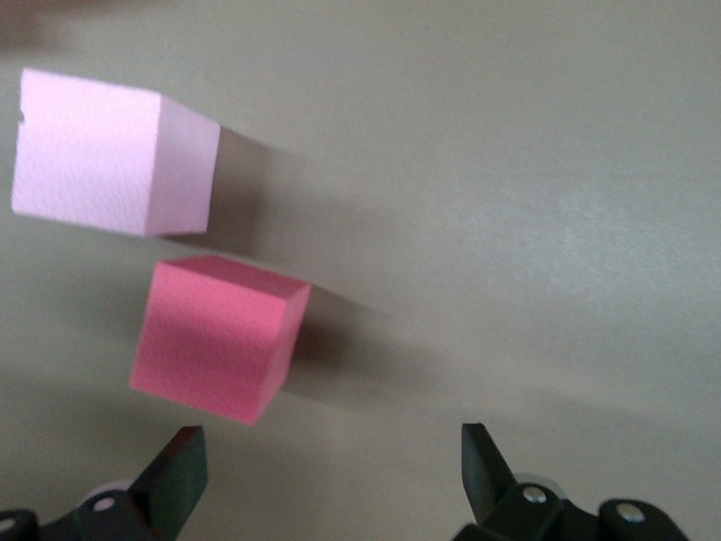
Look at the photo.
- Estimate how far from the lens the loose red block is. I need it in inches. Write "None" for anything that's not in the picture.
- 7.4 inches.
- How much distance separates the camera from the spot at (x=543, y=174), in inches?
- 9.1 inches.
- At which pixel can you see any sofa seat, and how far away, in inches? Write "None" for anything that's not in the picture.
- None
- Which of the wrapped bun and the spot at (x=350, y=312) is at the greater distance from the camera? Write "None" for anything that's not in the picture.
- None
